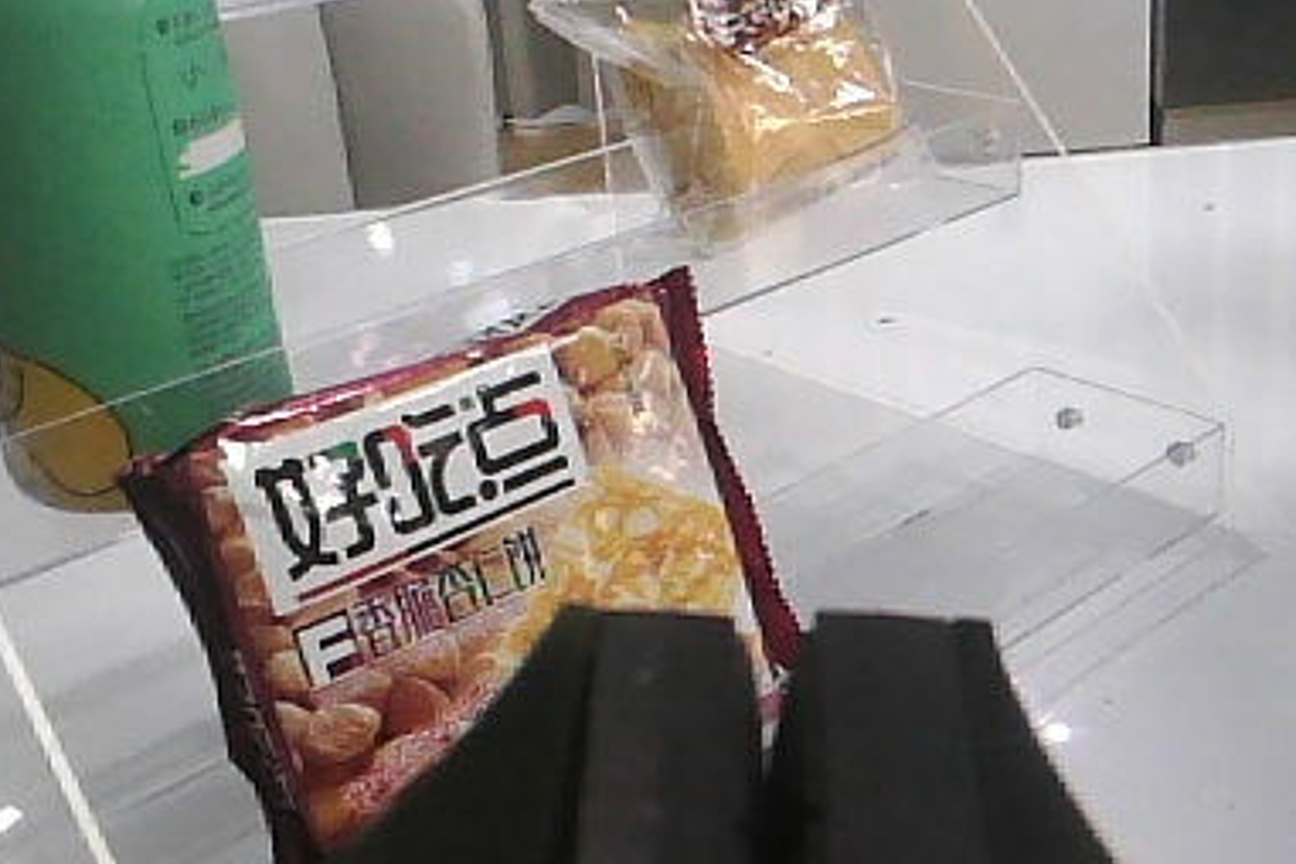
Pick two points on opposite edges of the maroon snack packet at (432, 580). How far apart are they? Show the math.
Real size ≈ 13.7 cm
Endpoints: (212, 669), (733, 460)
Apparent size = sqrt((733 - 212)^2 + (669 - 460)^2) = 561 px
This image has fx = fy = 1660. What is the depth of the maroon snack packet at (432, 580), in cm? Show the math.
Depth = focal length * real size / apparent size = 1660 * 13.7 / 561 = 40.5 cm
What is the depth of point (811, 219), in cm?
49.8
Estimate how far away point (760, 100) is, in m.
0.488
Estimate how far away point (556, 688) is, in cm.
10.3
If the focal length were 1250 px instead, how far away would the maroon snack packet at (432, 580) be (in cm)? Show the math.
Depth = focal length * real size / apparent size = 1250 * 13.7 / 561 = 30.5 cm
